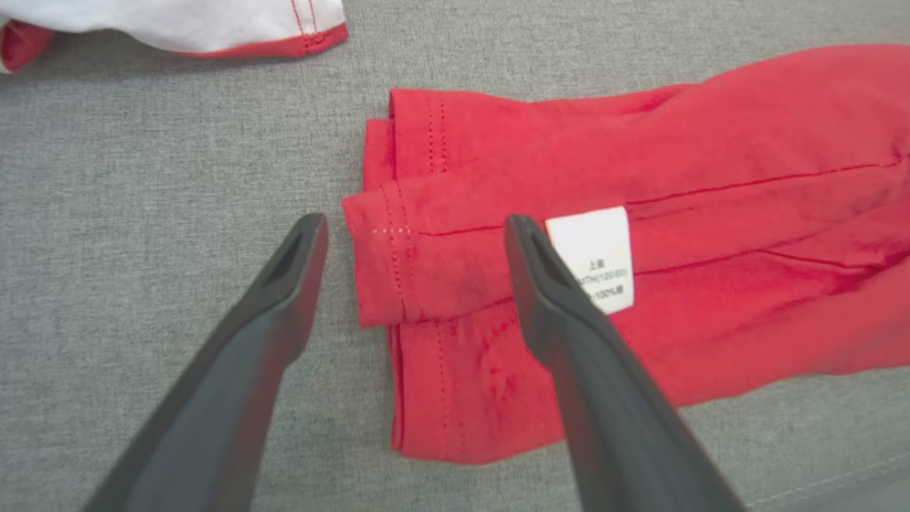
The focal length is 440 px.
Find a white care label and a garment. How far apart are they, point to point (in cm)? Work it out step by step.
White care label: pixel (587, 235), depth ≈ 13.5 cm
Garment: pixel (778, 166), depth ≈ 15.0 cm
Difference in the image plane ≈ 7.7 cm
Depth difference = 15.0 - 13.5 = 1.5 cm
Distance = √(difference in the image plane² + depth difference²) = √(7.7² + 1.5²) = 7.8 cm
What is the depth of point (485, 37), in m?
0.186
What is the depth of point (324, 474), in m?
0.139
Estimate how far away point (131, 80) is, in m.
0.161
